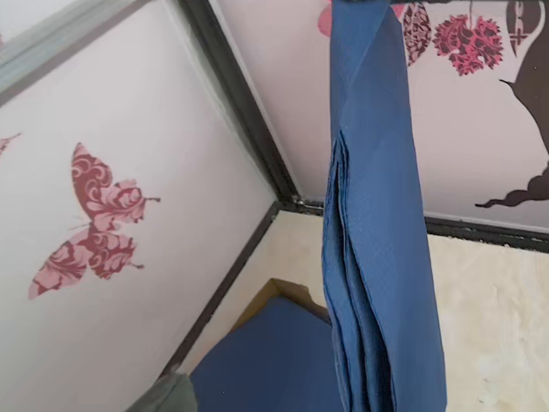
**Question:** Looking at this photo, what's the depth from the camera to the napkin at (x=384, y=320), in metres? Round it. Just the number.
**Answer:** 0.15

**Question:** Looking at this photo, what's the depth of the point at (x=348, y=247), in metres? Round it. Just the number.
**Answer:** 0.14

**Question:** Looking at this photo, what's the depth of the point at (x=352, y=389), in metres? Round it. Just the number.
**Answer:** 0.15

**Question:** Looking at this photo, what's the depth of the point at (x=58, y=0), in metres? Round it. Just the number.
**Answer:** 0.56

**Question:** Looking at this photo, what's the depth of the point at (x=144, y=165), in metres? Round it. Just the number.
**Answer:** 0.70

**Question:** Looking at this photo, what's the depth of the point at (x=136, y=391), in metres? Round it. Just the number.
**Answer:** 0.73

